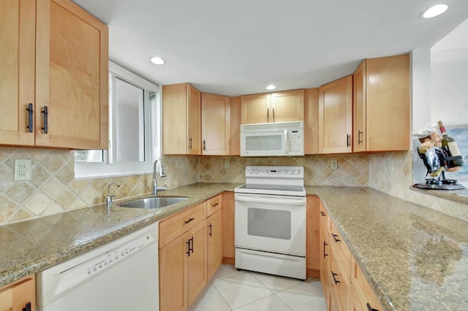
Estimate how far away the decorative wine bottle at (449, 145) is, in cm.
135.6
